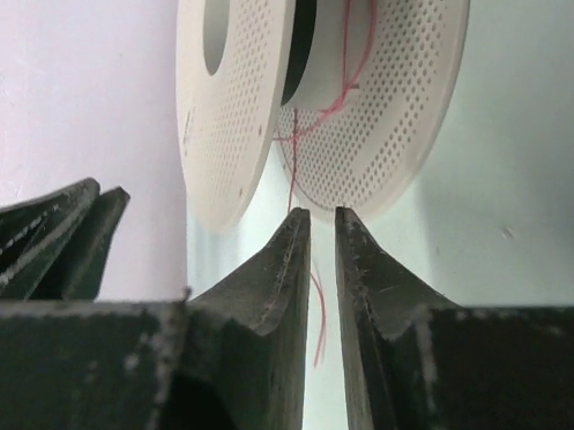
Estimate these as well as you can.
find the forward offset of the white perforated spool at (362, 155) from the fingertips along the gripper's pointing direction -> Roughly 66 mm.
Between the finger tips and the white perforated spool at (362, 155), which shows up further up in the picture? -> The white perforated spool at (362, 155).
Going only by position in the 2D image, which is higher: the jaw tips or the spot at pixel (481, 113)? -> The spot at pixel (481, 113).
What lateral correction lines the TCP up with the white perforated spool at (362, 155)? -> 18 mm to the right.
